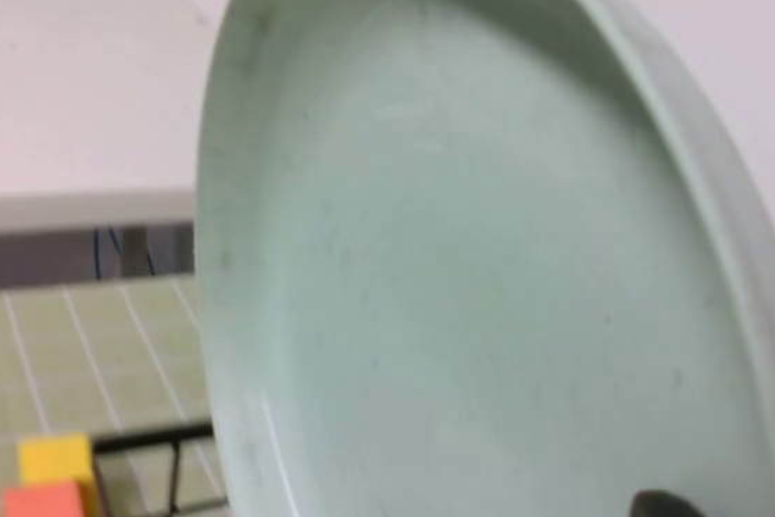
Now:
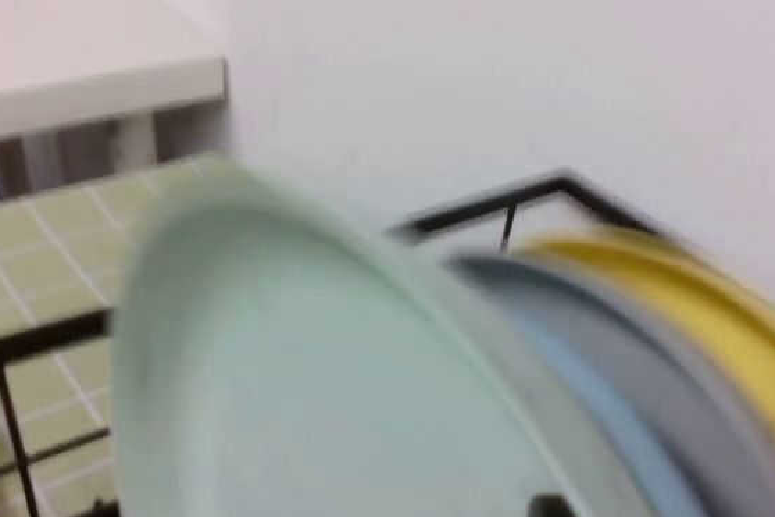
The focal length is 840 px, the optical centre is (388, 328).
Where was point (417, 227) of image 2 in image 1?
hidden
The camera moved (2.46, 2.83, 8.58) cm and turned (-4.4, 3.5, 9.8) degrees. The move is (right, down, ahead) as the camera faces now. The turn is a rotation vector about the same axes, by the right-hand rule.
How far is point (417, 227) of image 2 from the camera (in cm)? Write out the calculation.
In image 1: hidden, so can't triangulate
Estimated depth ≈ 37.1 cm
